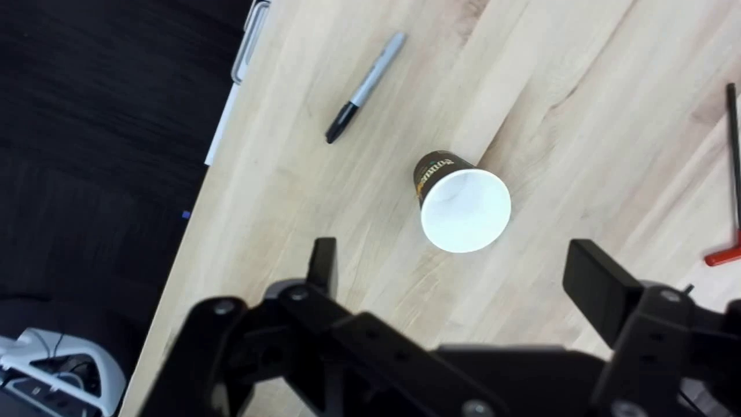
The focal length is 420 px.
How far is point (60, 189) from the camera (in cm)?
135.3
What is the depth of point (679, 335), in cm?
9.3
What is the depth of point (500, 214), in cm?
42.2
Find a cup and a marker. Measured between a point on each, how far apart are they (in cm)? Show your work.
Cup: pixel (463, 205), depth ≈ 48.3 cm
Marker: pixel (366, 86), depth ≈ 44.2 cm
Difference across the image ≈ 16.5 cm
Depth difference = 48.3 − 44.2 = 4.1 cm
Straight-line distance = √(difference across the image² + depth difference²) = √(16.5² + 4.1²) = 17.0 cm
